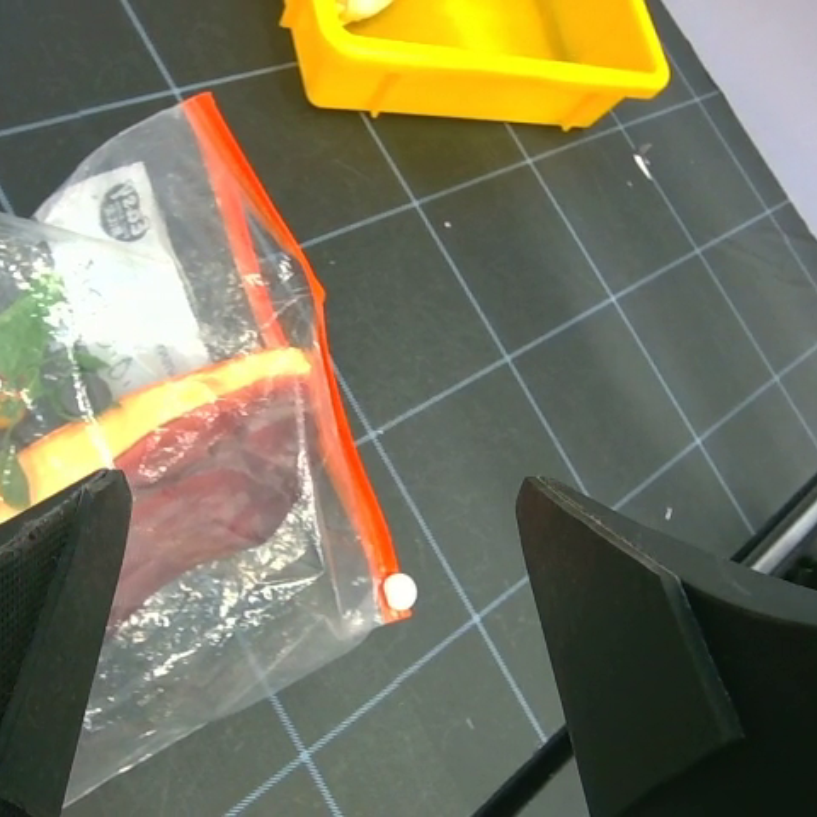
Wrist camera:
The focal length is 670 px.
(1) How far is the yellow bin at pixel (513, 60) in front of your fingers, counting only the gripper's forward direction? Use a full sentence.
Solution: Measured along the approach axis, the fingertips are short of the yellow bin at pixel (513, 60) by 31.2 centimetres.
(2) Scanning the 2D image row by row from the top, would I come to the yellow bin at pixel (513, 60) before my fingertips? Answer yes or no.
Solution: Yes.
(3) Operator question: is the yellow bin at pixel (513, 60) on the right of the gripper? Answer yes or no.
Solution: Yes
